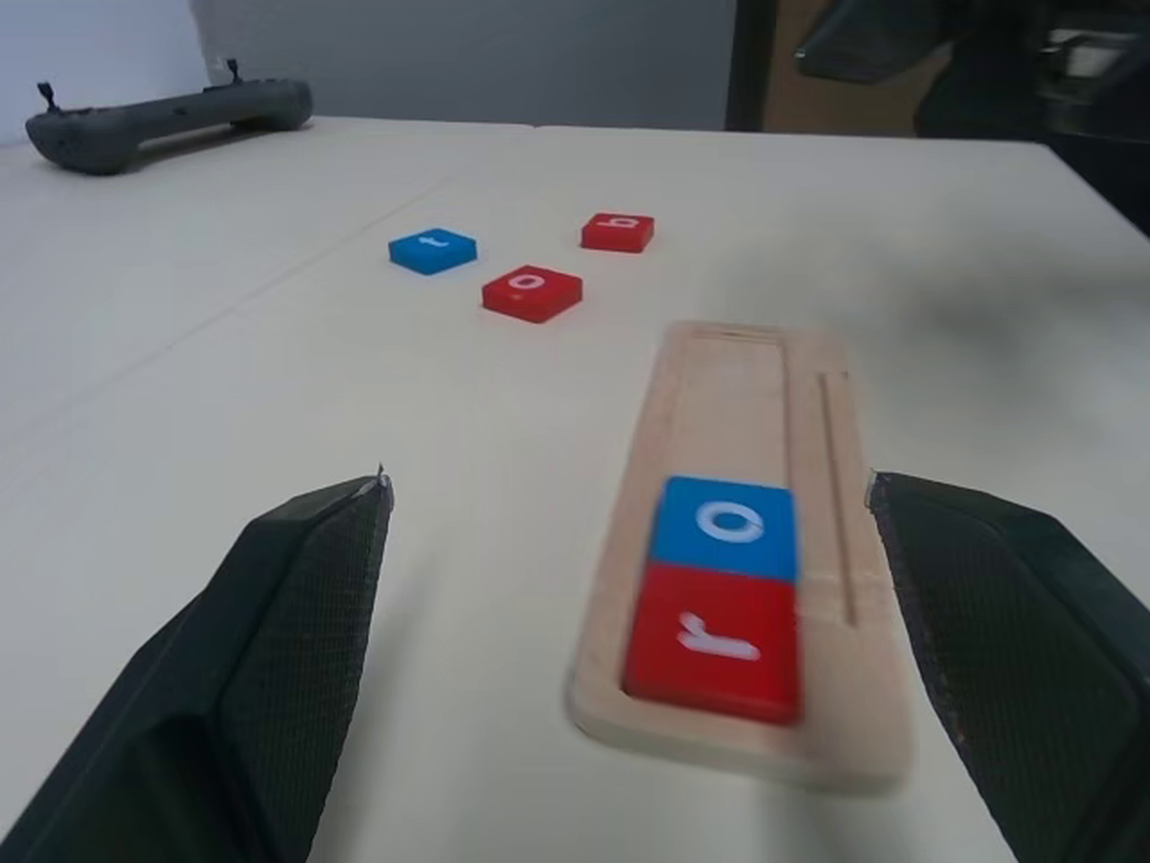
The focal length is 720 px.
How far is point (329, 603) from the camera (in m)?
0.079
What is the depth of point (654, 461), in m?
0.189
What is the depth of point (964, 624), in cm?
8.2
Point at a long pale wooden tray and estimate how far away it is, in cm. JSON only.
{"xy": [748, 405], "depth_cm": 21.5}
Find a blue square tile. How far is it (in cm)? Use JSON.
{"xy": [721, 525], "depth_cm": 16.0}
